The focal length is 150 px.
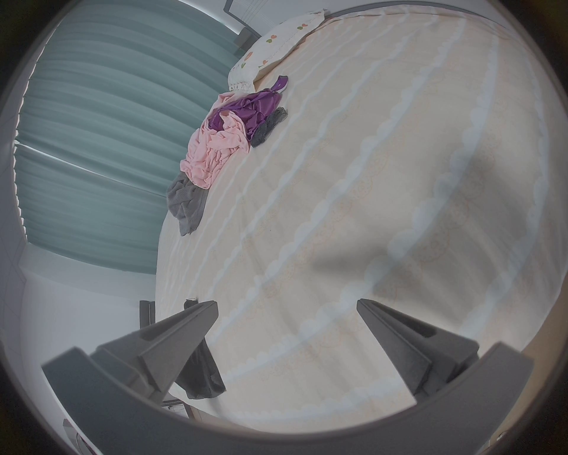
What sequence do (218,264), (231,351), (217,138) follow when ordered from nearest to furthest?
(231,351) → (218,264) → (217,138)

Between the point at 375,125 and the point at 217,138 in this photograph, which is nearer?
the point at 375,125

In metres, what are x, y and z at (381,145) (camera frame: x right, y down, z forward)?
(0.091, -0.077, 0.119)

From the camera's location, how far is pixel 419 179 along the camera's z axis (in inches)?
3.65

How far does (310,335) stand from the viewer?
0.12 meters

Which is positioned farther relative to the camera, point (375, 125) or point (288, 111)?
point (288, 111)

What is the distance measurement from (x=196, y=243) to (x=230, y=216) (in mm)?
182

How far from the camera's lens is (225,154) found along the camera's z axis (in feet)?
1.21

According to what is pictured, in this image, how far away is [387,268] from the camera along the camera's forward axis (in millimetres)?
99

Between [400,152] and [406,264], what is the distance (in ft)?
0.31

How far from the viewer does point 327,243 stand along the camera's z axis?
0.454ft

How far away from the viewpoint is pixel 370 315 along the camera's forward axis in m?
0.07

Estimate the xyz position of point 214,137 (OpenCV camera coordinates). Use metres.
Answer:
(-0.178, -0.228, 0.334)

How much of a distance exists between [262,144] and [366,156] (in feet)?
0.67

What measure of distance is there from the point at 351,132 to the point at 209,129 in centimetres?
37.0

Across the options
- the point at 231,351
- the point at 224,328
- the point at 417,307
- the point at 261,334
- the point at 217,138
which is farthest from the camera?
the point at 217,138

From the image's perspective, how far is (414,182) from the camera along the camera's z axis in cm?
9.5

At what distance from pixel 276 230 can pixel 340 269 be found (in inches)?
3.58

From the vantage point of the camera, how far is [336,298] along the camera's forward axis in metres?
0.12

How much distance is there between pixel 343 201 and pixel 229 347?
0.867 feet

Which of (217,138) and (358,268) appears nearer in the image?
(358,268)

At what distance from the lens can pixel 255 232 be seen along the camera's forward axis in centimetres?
21.3

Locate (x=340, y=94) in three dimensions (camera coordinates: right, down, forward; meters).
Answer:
(0.079, -0.185, 0.165)
